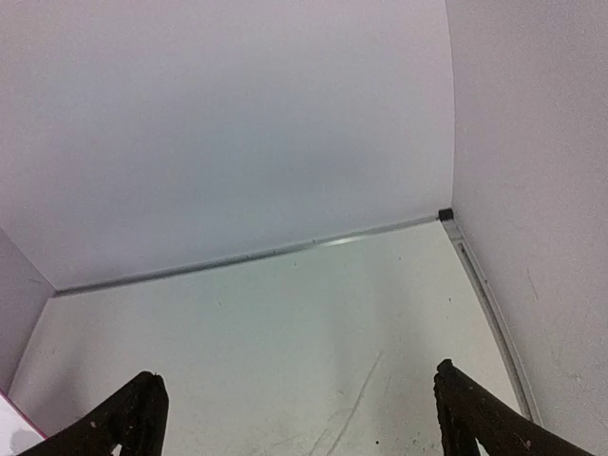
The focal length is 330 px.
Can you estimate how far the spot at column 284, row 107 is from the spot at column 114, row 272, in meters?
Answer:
0.610 m.
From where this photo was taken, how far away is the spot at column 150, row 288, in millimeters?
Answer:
712 mm.
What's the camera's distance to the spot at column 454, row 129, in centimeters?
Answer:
53.2 cm.
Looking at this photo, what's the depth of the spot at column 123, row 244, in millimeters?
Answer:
700 mm.
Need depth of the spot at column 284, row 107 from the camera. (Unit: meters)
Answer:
0.506 m.
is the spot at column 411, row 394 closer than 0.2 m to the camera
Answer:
Nope.
